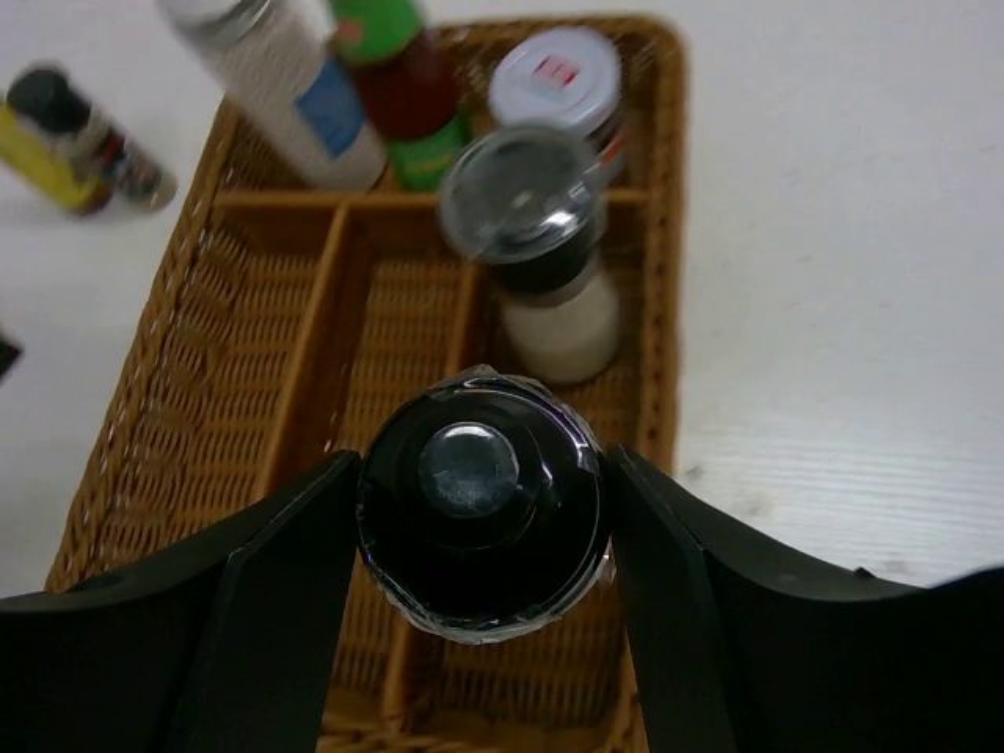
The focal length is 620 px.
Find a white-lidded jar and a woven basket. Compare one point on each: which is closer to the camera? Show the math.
White-lidded jar: at (559, 79), depth: about 29.2 cm
Woven basket: at (231, 422), depth: about 37.3 cm
Depths: 29.2 < 37.3
Closer to the camera: white-lidded jar
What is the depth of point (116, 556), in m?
0.32
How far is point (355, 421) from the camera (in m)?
0.36
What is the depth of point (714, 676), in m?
0.07
